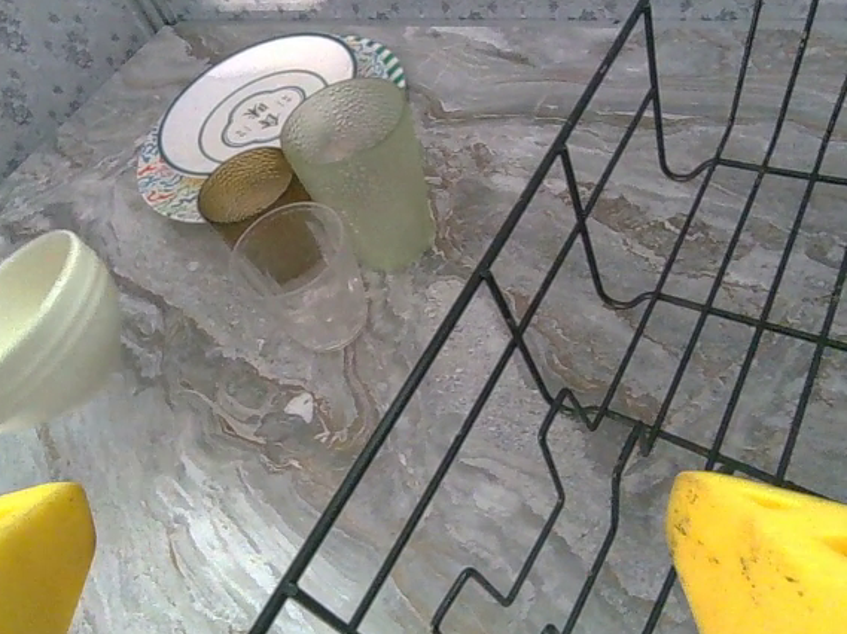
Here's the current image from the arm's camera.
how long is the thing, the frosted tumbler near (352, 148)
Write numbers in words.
thirteen centimetres

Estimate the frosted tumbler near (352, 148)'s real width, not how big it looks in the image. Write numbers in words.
seven centimetres

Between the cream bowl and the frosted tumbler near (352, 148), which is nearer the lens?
the cream bowl

